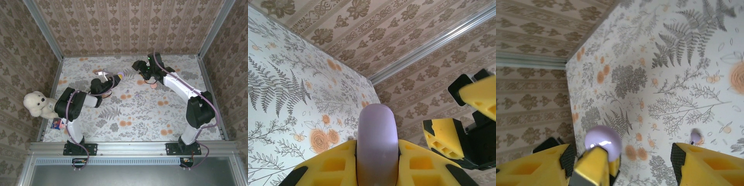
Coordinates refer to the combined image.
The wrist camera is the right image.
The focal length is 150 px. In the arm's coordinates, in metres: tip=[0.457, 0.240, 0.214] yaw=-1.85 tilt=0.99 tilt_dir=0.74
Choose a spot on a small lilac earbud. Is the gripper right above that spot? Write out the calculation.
Small lilac earbud: pixel (695, 136)
Going straight down, the gripper lands at: (730, 117)
Error right in the picture ≈ -0.048 m
Error up in the picture ≈ -0.035 m
Picture right, in the arm's axes = (cos(yaw), sin(yaw)) = (cos(-1.85), sin(-1.85)) = (-0.276, -0.961)
Picture up, in the arm's axes = (-sin(yaw), cos(yaw)) = (0.961, -0.276)
Move = error right × picture right + error up × picture up = -0.048 × (-0.276, -0.961) + (-0.035) × (0.961, -0.276) = (-0.020, 0.056) m
New position = tip + move = (0.457, 0.240) + (-0.020, 0.056) = (0.437, 0.296) m
Length of the move = √((-0.020)² + 0.056²) = 0.059 m
Lined up (within 0.02 m)? 0.059 ≥ 0.02, so no
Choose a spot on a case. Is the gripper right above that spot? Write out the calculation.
Case: pixel (603, 141)
Going straight down, the gripper lands at: (730, 117)
Error right in the picture ≈ -0.081 m
Error up in the picture ≈ -0.020 m
Picture right, in the arm's axes = (cos(yaw), sin(yaw)) = (cos(-1.85), sin(-1.85)) = (-0.276, -0.961)
Picture up, in the arm's axes = (-sin(yaw), cos(yaw)) = (0.961, -0.276)
Move = error right × picture right + error up × picture up = -0.081 × (-0.276, -0.961) + (-0.020) × (0.961, -0.276) = (0.003, 0.083) m
New position = tip + move = (0.457, 0.240) + (0.003, 0.083) = (0.460, 0.323) m
Length of the move = √(0.003² + 0.083²) = 0.083 m
Lined up (within 0.02 m)? 0.083 ≥ 0.02, so no
